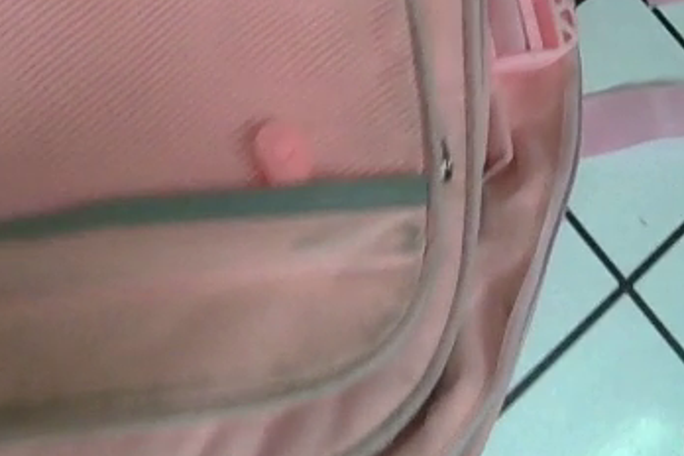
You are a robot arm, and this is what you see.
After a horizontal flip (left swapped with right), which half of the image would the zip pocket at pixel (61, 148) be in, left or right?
right
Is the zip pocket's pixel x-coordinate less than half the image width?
yes
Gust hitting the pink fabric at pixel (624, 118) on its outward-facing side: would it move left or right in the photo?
left
